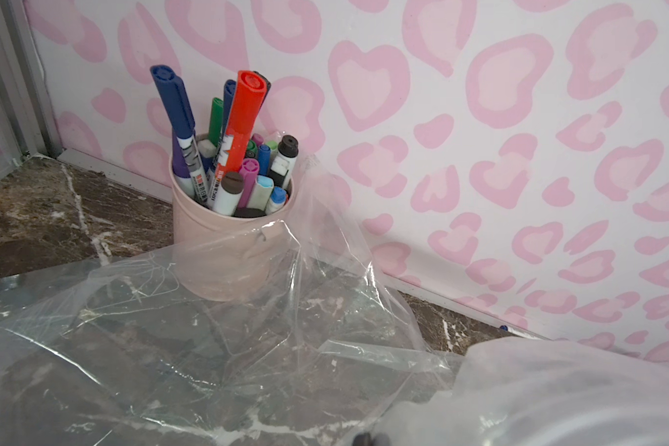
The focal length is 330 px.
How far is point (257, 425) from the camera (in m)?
0.280
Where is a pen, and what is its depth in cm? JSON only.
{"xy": [169, 83], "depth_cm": 18.2}
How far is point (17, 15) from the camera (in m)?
0.273
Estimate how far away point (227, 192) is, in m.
0.225
